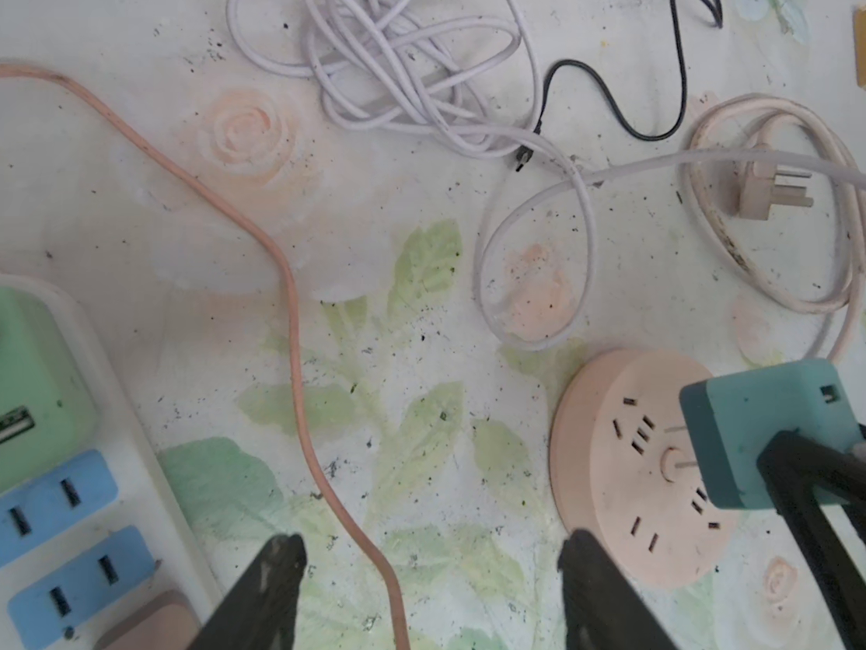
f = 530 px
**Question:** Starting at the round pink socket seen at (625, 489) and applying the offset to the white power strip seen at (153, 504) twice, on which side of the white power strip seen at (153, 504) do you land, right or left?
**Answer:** left

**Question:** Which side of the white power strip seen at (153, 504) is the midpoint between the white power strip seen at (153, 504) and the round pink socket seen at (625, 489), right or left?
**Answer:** right

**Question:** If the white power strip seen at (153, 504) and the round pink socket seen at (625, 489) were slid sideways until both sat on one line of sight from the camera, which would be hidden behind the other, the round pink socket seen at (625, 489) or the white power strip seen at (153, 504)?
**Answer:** the round pink socket

